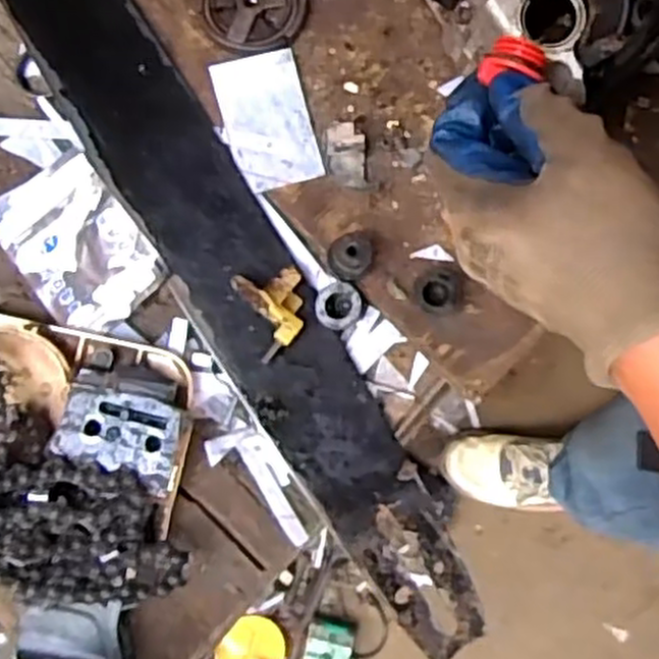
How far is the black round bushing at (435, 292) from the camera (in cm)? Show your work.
Edges: (413, 291), (464, 291)
True span ≈ 2.8 cm
Span in pixels = 464 − 413 = 51 px
Focal length ≈ 800 px
Distance from the camera = focal length × true span / span in pixels = 800 × 2.8 / 51 = 43.9 cm
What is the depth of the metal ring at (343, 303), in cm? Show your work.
Edges: (318, 320), (359, 292)
True span ≈ 2.7 cm
Span in pixels = √((359 − 318)² + (320 − 292)²) = 50 px
Distance from the camera = focal length × true span / span in pixels = 800 × 2.7 / 50 = 43.2 cm
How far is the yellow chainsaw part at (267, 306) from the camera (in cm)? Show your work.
Edges: (234, 276), (270, 361)
True span ≈ 5.0 cm
Span in pixels = √((270 − 234)² + (361 − 276)²) = 92 px
Distance from the camera = focal length × true span / span in pixels = 800 × 5.0 / 92 = 43.5 cm
